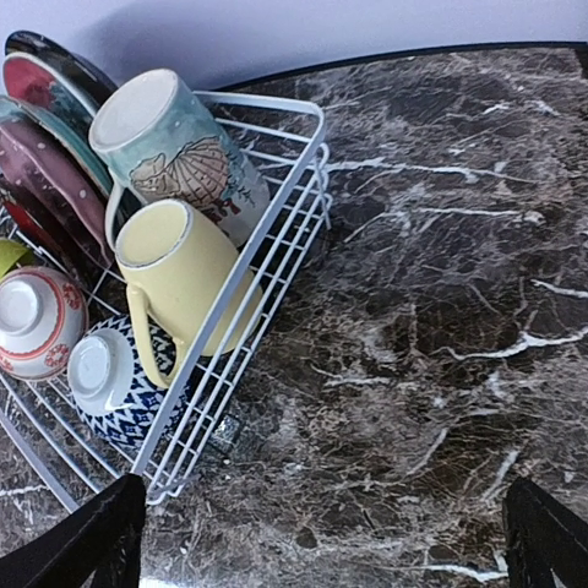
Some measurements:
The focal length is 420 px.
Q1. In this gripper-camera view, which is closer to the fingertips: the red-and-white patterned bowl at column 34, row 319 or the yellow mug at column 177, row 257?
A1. The yellow mug.

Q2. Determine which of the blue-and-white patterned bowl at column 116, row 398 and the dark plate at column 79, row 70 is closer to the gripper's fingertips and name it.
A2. The blue-and-white patterned bowl.

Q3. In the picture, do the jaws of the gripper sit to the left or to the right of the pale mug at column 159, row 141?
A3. Right.

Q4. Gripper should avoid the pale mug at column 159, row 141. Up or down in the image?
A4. Down.

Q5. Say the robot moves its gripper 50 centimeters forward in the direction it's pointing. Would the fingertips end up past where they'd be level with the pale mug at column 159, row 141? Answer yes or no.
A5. Yes.

